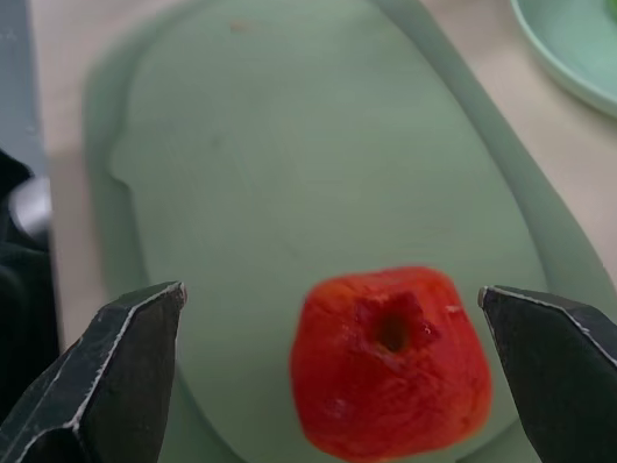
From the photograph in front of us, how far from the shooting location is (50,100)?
27.7 centimetres

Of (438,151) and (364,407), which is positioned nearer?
(364,407)

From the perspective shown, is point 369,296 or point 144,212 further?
point 144,212

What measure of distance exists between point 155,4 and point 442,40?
18.6 centimetres

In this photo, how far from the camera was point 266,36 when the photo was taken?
10.67 inches

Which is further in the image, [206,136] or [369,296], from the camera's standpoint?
[206,136]

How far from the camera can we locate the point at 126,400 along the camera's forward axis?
6.6 centimetres

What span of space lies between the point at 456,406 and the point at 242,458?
0.257ft

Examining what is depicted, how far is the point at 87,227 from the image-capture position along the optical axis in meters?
0.233

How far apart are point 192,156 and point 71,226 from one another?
0.073 meters

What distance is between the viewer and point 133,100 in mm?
263

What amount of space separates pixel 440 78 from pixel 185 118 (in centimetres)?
13.6

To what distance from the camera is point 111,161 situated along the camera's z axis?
0.247m

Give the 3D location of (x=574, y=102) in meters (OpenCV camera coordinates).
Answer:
(0.129, -0.062, 0.227)

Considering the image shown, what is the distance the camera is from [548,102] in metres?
0.229

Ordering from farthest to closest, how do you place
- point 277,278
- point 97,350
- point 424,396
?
point 277,278
point 424,396
point 97,350

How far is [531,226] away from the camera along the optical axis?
201mm

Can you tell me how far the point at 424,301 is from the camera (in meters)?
0.131

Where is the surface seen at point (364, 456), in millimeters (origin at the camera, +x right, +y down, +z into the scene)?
(17, 67, 135)

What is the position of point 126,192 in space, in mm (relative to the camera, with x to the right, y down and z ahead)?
(-94, -20, 237)

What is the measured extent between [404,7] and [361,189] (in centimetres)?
12.3

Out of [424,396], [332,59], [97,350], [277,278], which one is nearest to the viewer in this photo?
[97,350]

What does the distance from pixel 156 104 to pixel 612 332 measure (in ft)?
0.807
